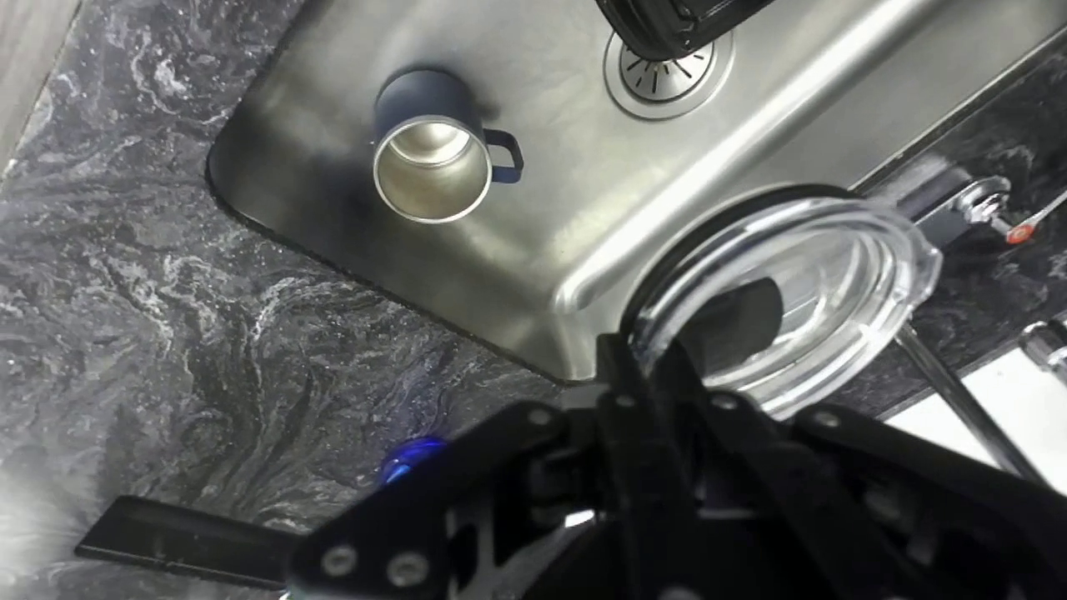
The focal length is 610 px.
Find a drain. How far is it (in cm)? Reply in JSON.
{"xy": [657, 90], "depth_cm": 55.7}
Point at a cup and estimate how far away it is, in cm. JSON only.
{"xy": [435, 169], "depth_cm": 50.9}
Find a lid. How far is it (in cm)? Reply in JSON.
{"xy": [828, 251], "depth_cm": 17.9}
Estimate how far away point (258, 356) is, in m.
0.51
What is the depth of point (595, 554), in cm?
8.7
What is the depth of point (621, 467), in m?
0.10
